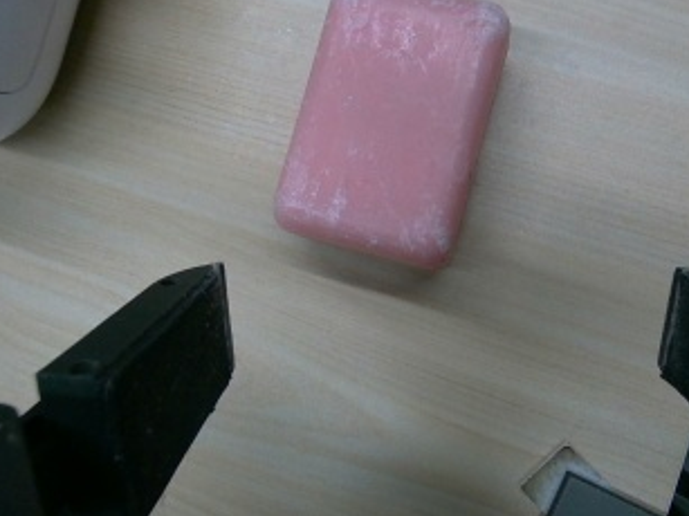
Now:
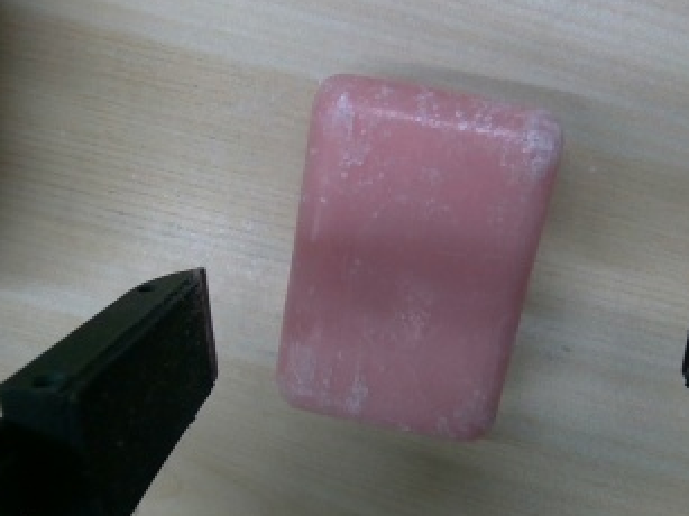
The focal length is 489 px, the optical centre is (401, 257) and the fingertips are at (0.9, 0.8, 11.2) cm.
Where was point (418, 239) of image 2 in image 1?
[396, 82]
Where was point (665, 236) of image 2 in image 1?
[599, 137]
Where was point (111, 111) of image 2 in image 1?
[183, 31]
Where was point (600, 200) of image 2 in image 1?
[548, 107]
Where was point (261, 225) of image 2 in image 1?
[281, 119]
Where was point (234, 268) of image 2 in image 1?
[255, 152]
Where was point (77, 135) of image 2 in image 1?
[154, 48]
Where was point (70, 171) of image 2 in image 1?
[142, 74]
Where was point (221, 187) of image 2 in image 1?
[255, 89]
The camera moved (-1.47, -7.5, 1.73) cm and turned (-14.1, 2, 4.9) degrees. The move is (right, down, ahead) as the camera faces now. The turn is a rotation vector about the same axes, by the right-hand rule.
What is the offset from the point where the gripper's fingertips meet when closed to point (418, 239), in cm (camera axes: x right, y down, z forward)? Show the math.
Same point in image 1: (396, 82)
Lens distortion: small
Without the rotation = (396, 82) rotated by (14.1, -2, -4.9) degrees = (354, -68)
Disparity in y = -68 - 239 = -307 px
Pixels from centre = -68 - 257 = -325 px
Depth = (focal length * move down - pixels from centre * move ahead) / disparity = (489 * (-7.5) - (-325) * 1.73) / (-307) = (-3667.5 - (-562.25)) / (-307) = -3105.25 / (-307) = 10.1 cm
Right of the camera = (x - centre x) * depth / focal length = (418 - 401) * 10.1 / 489 = 0.4 cm
Down from the camera = (y - centre y) * depth / focal length = (239 - 257) * 10.1 / 489 = -0.4 cm
From the fingertips = (right, down, depth) - fingertips = (0.4, -0.4, 10.1) - (0.9, 0.8, 11.2) = (-0.5, -1.2, -1.1) cm
Between the fingers? maybe
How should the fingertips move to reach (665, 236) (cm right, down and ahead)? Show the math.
Same point in image 1: (599, 137)
Lens distortion: small
Without the rotation = (599, 137) rotated by (14.1, -2, -4.9) degrees = (581, -17)
Disparity in y = -17 - 236 = -253 px
Pixels from centre = -17 - 257 = -274 px
Depth = (focal length * move down - pixels from centre * move ahead) / disparity = (489 * (-7.5) - (-274) * 1.73) / (-253) = (-3667.5 - (-474.02)) / (-253) = -3193.48 / (-253) = 12.6 cm
Right of the camera = (x - centre x) * depth / focal length = (665 - 401) * 12.6 / 489 = 6.8 cm
Down from the camera = (y - centre y) * depth / focal length = (236 - 257) * 12.6 / 489 = -0.5 cm
From the fingertips = (right, down, depth) - fingertips = (6.8, -0.5, 12.6) - (0.9, 0.8, 11.2) = (5.9, -1.3, 1.4) cm
Between the fingers? no
